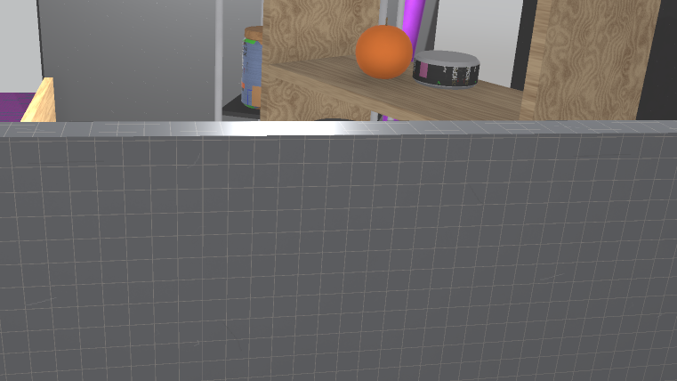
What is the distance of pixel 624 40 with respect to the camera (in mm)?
814

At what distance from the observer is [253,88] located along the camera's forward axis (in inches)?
51.53

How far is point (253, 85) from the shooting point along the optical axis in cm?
130.7

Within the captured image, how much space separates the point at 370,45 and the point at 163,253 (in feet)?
2.306

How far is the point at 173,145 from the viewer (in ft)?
0.965

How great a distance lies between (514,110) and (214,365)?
643 mm

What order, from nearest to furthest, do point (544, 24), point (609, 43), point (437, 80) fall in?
1. point (544, 24)
2. point (609, 43)
3. point (437, 80)

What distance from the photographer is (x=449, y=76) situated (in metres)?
0.967

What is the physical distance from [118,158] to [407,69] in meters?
0.819

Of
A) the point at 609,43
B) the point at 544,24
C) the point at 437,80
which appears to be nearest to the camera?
the point at 544,24

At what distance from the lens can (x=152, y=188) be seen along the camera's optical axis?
11.75 inches

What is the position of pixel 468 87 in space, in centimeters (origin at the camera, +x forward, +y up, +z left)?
(98.5, 13.2, -16.6)

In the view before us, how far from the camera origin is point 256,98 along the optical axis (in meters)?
1.313

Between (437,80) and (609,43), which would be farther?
(437,80)

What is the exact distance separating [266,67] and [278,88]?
0.038 meters

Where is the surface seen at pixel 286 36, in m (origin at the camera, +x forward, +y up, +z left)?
(1.058, 0.213, 0.072)

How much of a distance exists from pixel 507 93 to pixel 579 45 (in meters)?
0.217

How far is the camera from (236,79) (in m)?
1.987

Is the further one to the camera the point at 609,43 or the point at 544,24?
the point at 609,43

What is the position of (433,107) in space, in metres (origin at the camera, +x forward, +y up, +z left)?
(0.889, 0.096, -0.110)

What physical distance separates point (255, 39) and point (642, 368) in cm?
99.8

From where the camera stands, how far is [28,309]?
30.5cm
